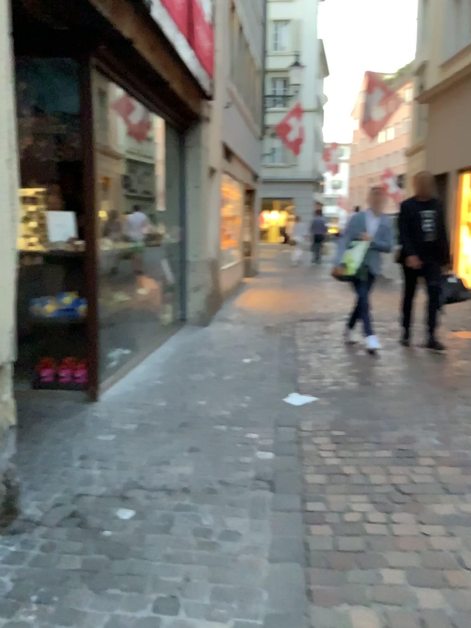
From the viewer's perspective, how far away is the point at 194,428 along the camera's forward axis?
3.74m

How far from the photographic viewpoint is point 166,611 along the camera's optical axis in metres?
1.98

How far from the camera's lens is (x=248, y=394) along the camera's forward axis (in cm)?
452

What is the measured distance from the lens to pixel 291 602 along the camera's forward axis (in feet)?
6.74

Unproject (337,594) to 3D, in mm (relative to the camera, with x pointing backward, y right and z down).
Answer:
(-2094, 344, 949)

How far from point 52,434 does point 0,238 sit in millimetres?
1711

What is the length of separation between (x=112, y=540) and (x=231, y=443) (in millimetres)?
1223

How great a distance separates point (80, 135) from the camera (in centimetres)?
417

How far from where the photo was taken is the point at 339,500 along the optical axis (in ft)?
9.17

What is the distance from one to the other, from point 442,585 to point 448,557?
0.19 m

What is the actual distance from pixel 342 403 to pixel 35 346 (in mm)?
2367

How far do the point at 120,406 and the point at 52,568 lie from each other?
2.01 metres

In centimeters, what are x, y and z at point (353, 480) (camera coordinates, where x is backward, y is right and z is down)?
(-301, 58, 81)

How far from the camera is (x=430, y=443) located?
3.48 metres

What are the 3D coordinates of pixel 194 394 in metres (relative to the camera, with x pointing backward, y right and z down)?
(-4.48, -0.30, 0.59)

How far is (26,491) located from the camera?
2742 mm

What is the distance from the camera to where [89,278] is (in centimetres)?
459

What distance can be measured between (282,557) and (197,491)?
643 millimetres
